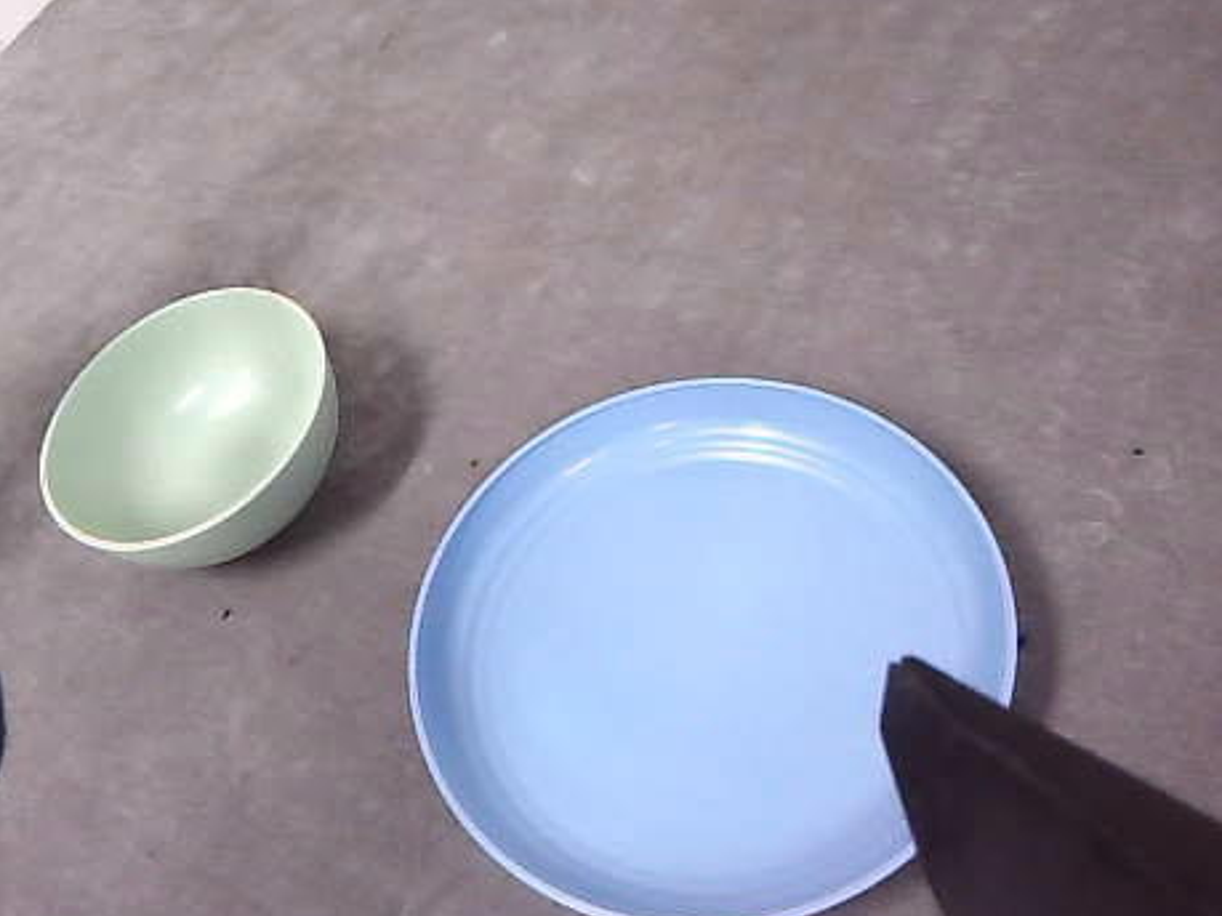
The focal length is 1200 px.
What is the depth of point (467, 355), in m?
0.54
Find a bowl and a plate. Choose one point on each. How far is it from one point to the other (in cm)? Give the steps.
Bowl: pixel (187, 430), depth ≈ 57.8 cm
Plate: pixel (714, 645), depth ≈ 41.6 cm
Difference in the image plane ≈ 22.9 cm
Depth difference = 57.8 - 41.6 = 16.2 cm
Total distance = √(difference in the image plane² + depth difference²) = √(22.9² + 16.2²) = 28.1 cm
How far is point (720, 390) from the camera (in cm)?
45.4
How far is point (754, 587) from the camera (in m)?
0.42
